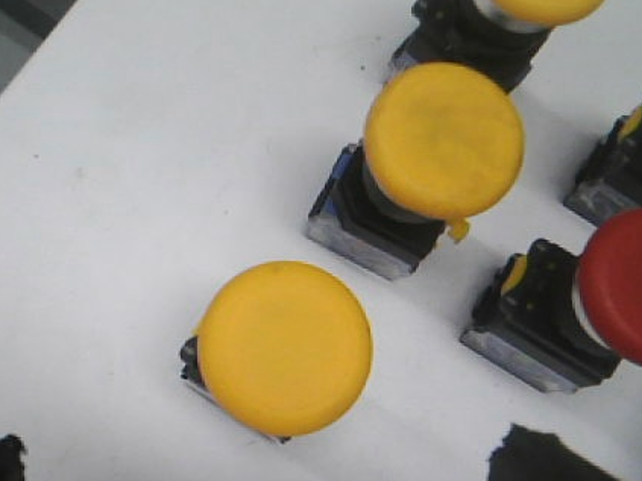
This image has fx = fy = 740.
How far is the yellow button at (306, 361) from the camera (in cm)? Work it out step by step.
Real size ≈ 3.7 cm
Edge pixels: (214, 300), (357, 395)
Size in the image = √((357 - 214)² + (395 - 300)²) = 172 px
Depth = focal length × real size / size in the image = 740 × 3.7 / 172 = 15.9 cm
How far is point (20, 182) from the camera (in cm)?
23.6
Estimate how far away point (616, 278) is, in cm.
17.1
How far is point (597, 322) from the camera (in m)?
0.171
